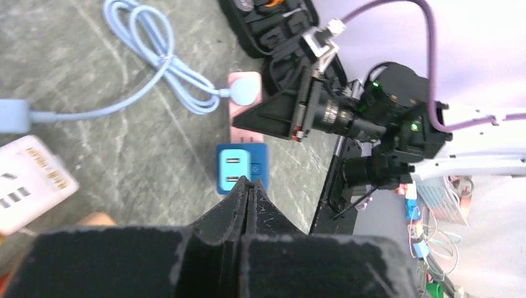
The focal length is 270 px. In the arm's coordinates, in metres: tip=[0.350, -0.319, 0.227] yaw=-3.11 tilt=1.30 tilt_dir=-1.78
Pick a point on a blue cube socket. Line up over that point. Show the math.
Blue cube socket: at (242, 158)
Where the gripper would land: (133, 209)
Error right in the picture ≈ 0.068 m
Error up in the picture ≈ 0.050 m
Picture right, in the arm's axes = (cos(yaw), sin(yaw)) = (cos(-3.11), sin(-3.11)) = (-1.000, -0.032)
Picture up, in the arm's axes = (-sin(yaw), cos(yaw)) = (0.032, -1.000)
Move = error right * picture right + error up * picture up = 0.068 * (-1.000, -0.032) + 0.050 * (0.032, -1.000) = (-0.066, -0.052) m
Goal = tip + move = (0.350, -0.319) + (-0.066, -0.052) = (0.284, -0.371) m
Distance to move = sqrt((-0.066)^2 + (-0.052)^2) = 0.084 m
Lined up before the move (within 0.02 m)? 0.084 >= 0.02, so no
